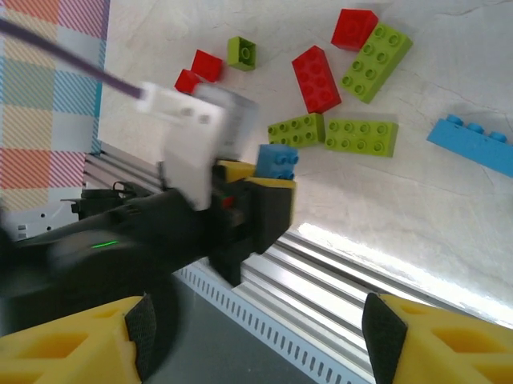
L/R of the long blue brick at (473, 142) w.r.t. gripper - right
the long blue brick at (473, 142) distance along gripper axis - 155 mm
